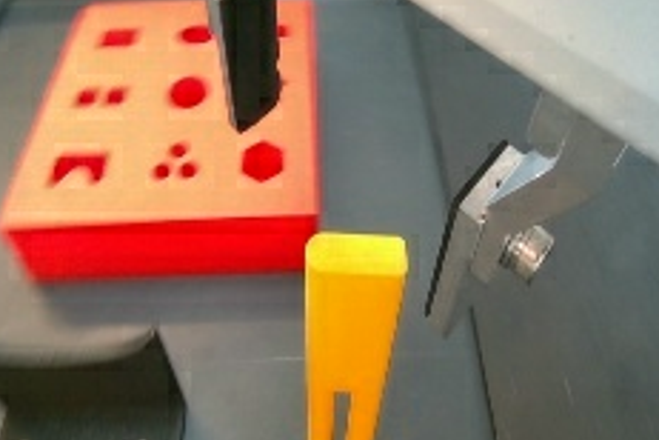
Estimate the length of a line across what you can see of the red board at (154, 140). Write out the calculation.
Actual span ≈ 22.9 cm
Edges: (29, 140), (315, 140)
Apparent span = 315 − 29 = 286 px
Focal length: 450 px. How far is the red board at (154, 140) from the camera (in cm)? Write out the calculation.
Distance = focal length × actual span ÷ apparent span = 450 × 22.9 ÷ 286 = 36.0 cm
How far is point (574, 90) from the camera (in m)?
0.067
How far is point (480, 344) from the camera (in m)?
0.321
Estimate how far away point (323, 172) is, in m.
0.413
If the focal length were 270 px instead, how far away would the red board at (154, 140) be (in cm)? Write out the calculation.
Distance = focal length × actual span ÷ apparent span = 270 × 22.9 ÷ 286 = 21.6 cm
